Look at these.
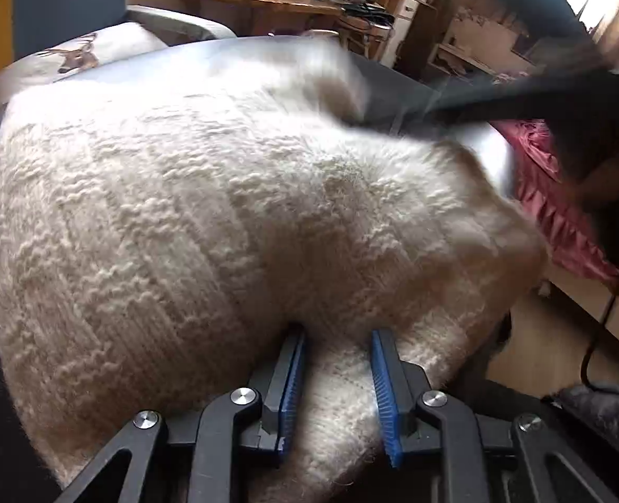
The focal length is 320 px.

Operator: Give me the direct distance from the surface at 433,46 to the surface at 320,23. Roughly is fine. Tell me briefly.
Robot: About 1.3m, straight-line.
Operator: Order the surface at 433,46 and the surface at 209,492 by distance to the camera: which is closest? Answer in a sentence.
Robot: The surface at 209,492 is in front.
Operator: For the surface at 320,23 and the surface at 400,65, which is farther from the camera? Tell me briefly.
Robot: the surface at 400,65
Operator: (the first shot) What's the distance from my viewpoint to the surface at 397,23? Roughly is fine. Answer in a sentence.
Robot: It's roughly 1.7m from the lens.
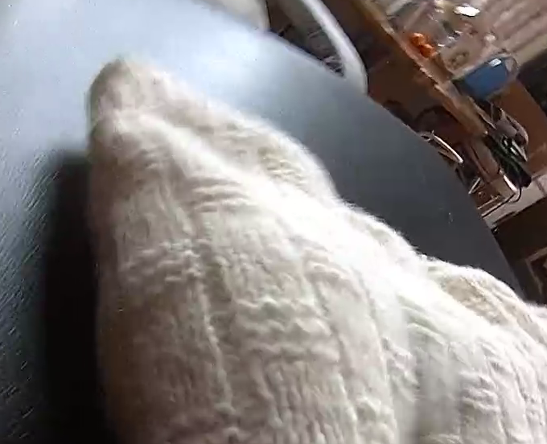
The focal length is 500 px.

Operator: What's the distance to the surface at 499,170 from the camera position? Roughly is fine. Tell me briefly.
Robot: 1.6m from the camera.
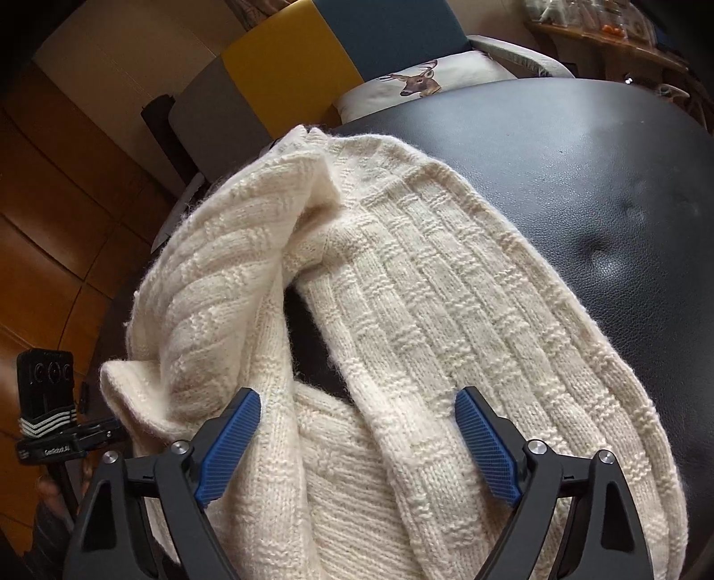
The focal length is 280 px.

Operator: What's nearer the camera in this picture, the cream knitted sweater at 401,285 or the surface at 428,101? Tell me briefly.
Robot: the cream knitted sweater at 401,285
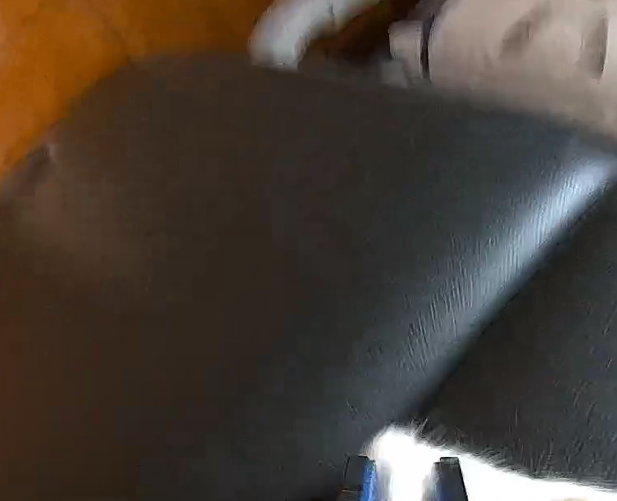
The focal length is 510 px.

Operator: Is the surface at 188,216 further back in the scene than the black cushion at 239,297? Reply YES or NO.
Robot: YES
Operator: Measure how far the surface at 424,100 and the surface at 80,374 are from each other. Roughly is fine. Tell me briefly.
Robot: Approximately 0.3m.
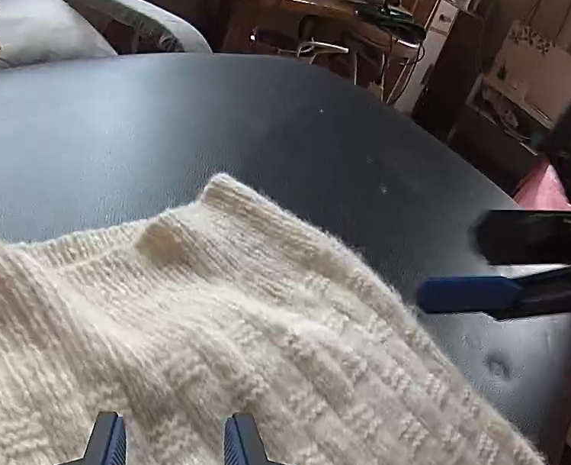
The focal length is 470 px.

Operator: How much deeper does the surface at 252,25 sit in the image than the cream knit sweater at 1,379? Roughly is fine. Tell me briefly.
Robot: Just about 1.0m.
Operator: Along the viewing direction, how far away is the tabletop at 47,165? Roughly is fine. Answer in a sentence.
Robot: That's 0.3m.
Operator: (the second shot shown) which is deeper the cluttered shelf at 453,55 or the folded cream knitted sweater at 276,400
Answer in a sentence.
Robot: I'd go with the cluttered shelf.
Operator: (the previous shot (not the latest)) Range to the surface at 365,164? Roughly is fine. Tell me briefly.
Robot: 0.3m from the camera.
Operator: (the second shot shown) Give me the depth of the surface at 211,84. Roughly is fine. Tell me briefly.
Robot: About 0.3m from the camera.
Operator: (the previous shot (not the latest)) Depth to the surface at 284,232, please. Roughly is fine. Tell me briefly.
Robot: 0.3m or so.
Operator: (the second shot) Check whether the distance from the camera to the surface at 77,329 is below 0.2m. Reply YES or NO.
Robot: YES
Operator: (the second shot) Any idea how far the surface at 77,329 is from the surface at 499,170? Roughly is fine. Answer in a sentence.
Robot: They're about 1.7m apart.
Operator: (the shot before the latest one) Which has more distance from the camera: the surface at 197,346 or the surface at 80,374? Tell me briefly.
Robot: Looks like the surface at 80,374.
